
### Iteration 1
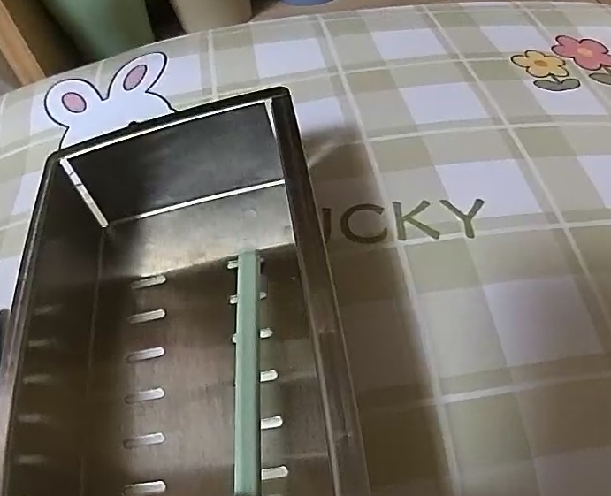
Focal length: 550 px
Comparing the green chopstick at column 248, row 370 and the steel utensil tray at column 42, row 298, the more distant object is the steel utensil tray.
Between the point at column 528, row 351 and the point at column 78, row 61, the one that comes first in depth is the point at column 528, row 351.
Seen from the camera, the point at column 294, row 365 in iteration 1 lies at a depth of 17 cm.
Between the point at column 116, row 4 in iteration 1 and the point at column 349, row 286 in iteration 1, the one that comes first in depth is the point at column 349, row 286 in iteration 1.

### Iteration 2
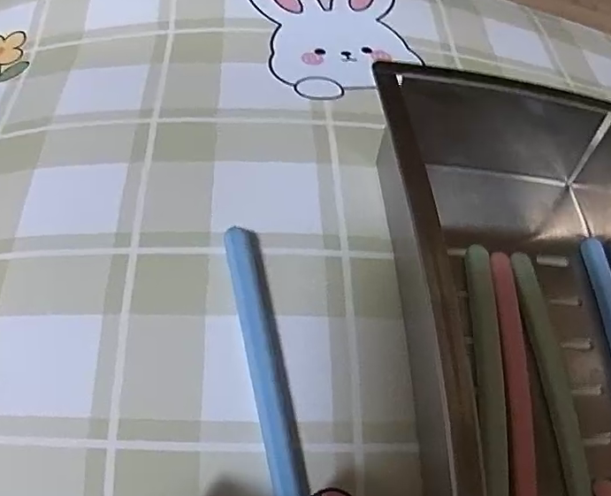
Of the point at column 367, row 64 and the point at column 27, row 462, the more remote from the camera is the point at column 367, row 64.
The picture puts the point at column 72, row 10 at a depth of 24 cm.
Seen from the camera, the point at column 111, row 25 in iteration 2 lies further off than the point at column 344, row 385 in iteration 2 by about 9 cm.

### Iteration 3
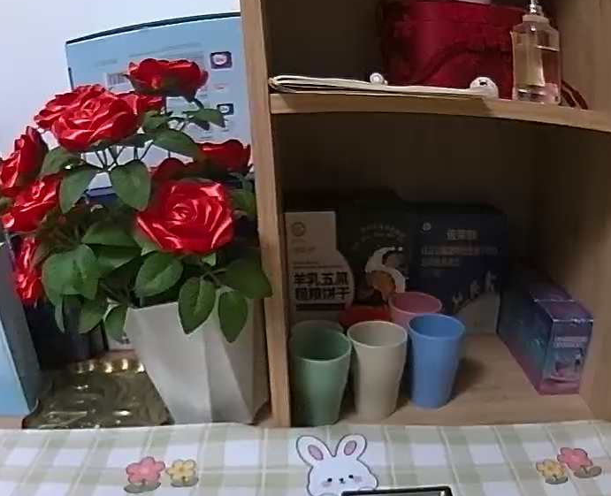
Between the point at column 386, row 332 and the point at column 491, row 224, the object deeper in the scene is the point at column 491, row 224.
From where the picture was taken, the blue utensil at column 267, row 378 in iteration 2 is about 14 cm away.
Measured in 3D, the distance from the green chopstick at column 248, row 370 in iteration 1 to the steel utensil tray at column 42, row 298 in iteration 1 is 7 cm.
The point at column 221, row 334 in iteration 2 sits 15 cm from the camera.
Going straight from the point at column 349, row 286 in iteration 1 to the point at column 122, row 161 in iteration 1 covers 10 cm.
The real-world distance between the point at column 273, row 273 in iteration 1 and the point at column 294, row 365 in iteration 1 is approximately 4 cm.
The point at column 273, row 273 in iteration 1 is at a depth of 19 cm.
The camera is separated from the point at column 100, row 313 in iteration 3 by 51 cm.
